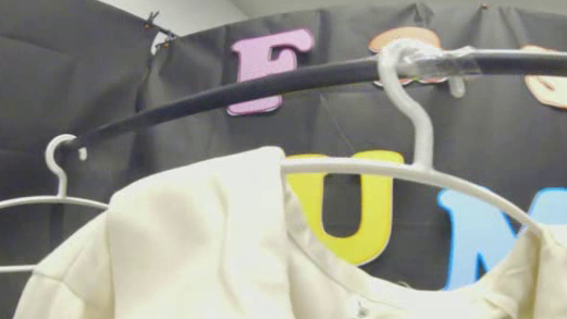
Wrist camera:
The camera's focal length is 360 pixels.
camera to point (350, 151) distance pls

around 90.4 cm

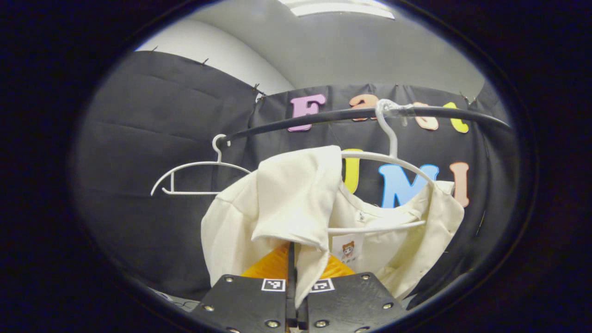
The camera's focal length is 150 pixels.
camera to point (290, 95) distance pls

around 113.6 cm

